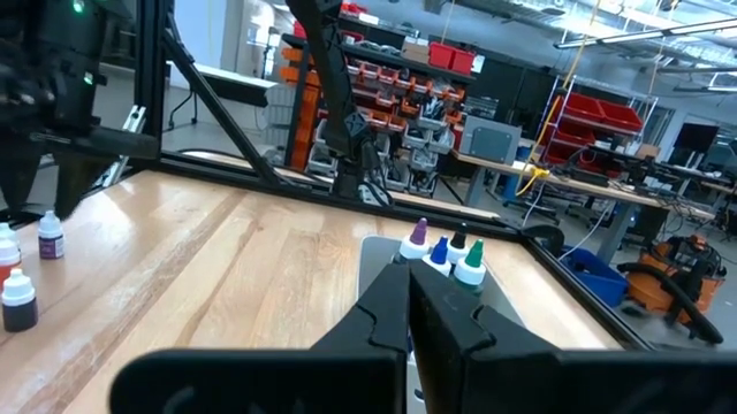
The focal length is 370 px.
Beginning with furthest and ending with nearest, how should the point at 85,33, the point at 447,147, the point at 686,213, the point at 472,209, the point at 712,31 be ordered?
1. the point at 712,31
2. the point at 686,213
3. the point at 447,147
4. the point at 472,209
5. the point at 85,33

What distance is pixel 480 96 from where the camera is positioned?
4.403 m

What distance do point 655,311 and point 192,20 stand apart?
5.372m

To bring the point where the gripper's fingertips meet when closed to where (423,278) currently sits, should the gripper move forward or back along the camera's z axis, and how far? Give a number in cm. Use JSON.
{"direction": "back", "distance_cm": 1.9}

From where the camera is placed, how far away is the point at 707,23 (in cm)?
404.6

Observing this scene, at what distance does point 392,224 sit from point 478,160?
1717 mm

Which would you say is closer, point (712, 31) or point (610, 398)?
point (610, 398)

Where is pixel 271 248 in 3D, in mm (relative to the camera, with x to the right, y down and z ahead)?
(-132, 52, 494)

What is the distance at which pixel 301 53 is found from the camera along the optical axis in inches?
97.58

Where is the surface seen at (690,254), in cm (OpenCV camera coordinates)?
(200.3, 28.3, 230.0)

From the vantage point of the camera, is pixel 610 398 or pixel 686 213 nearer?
pixel 610 398

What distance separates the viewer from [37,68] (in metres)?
0.303

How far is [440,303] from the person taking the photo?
0.250ft

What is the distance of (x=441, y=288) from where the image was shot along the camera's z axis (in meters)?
0.084

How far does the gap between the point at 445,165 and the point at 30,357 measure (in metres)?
2.517

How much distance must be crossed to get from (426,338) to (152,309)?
334 mm

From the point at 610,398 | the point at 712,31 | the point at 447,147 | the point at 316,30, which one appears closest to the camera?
the point at 610,398

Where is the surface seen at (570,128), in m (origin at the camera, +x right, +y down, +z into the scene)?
(1.928, -0.784, 3.554)

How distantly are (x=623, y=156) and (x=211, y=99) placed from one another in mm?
3739

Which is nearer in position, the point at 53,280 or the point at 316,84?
the point at 53,280

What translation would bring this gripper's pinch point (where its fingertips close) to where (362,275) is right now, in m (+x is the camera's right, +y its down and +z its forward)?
(-0.019, 0.053, 0.293)

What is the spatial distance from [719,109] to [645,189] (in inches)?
102.57

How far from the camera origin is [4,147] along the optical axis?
318 millimetres

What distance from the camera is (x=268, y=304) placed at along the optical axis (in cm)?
38.3

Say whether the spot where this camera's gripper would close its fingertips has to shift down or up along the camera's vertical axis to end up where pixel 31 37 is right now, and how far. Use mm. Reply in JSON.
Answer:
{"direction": "up", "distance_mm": 161}

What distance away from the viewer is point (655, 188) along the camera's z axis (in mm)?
3071

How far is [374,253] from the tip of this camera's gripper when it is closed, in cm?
29.7
